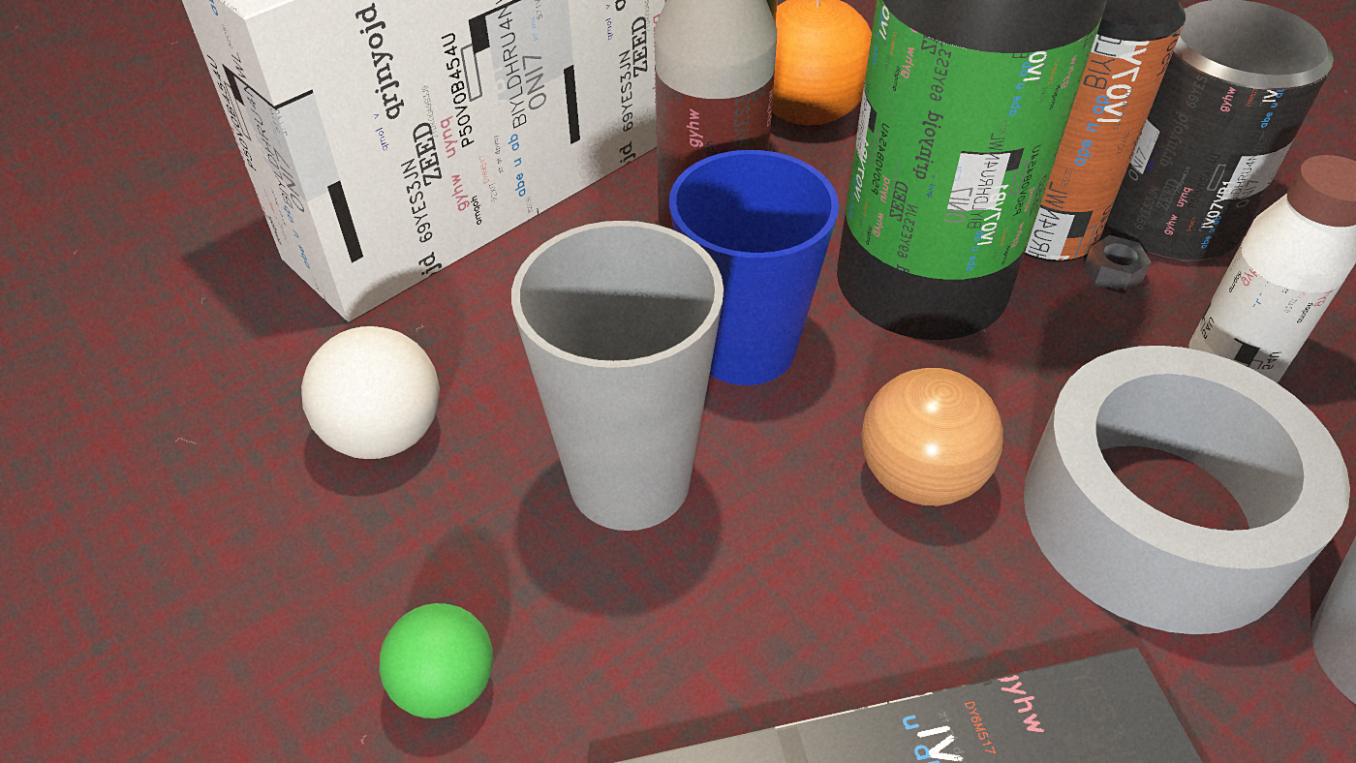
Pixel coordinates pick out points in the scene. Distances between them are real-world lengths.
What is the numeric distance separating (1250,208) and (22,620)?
58.1 centimetres

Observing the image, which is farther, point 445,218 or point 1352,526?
point 445,218

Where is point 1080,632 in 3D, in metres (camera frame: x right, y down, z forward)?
(0.155, 0.097, 0.402)

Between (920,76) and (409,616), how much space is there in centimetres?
28.1

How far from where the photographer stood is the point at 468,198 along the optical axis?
0.53m

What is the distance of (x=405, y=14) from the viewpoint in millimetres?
440

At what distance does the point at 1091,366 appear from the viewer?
16.88 inches

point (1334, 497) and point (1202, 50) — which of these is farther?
point (1202, 50)

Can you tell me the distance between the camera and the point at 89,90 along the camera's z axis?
650 mm

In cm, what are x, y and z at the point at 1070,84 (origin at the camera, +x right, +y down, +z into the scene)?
(15.6, -11.8, 41.3)

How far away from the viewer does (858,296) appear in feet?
1.68

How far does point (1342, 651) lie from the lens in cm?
37.6

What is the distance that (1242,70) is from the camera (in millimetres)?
462

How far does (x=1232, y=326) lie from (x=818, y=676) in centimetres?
24.9

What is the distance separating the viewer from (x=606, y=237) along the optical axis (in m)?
0.39

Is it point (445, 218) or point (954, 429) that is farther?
point (445, 218)

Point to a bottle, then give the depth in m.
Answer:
(1285, 271), 0.433 m

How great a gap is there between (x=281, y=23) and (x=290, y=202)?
9.7 cm
